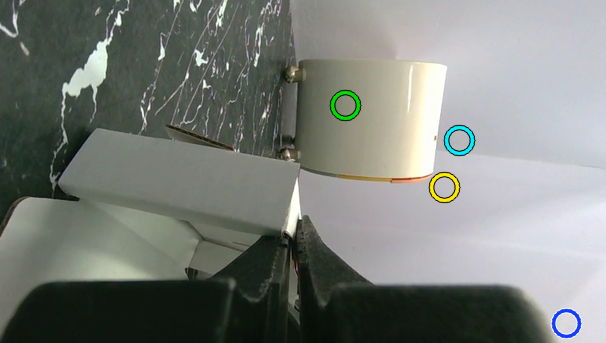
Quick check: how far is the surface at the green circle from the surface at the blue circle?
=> about 70.9 cm
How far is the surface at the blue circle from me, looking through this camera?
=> about 73.5 cm
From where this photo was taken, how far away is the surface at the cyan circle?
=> about 85.9 cm
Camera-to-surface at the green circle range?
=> about 49.0 cm
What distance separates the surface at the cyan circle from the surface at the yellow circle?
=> about 12.4 cm
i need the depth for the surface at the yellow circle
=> about 87.6 cm
